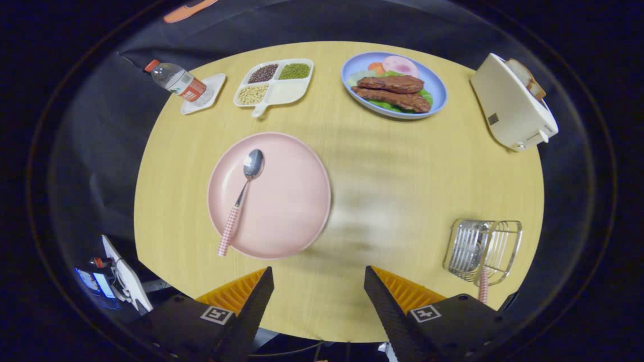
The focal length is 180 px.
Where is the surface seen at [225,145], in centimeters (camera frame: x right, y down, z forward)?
(-19.2, -8.3, 32.0)

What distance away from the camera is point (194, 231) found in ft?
0.96

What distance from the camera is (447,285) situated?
0.21 m

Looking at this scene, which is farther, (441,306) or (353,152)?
(353,152)

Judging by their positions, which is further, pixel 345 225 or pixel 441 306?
pixel 345 225

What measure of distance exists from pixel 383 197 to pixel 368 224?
0.174 feet

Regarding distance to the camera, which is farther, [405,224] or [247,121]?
[247,121]

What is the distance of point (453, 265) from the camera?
0.19 meters

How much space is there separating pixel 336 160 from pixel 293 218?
4.87 inches

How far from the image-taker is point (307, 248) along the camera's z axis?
0.860 feet

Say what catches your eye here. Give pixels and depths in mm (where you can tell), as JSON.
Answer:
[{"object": "cream toaster", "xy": [509, 107]}, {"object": "spoon", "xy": [242, 197], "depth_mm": 274}, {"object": "checked pink handle", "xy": [483, 285]}, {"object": "water bottle", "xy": [176, 81]}, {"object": "pink plate", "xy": [292, 212], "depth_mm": 273}, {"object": "wire cutlery holder", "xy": [484, 250]}]

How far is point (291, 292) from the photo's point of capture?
24.7 cm

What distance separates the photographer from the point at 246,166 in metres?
0.29

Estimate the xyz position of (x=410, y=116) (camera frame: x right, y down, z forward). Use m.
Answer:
(0.147, -0.126, 0.258)

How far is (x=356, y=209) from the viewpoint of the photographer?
26.8 centimetres

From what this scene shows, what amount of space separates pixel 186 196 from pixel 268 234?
22.1cm

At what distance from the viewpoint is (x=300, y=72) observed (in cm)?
32.2

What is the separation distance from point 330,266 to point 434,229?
18.2 cm
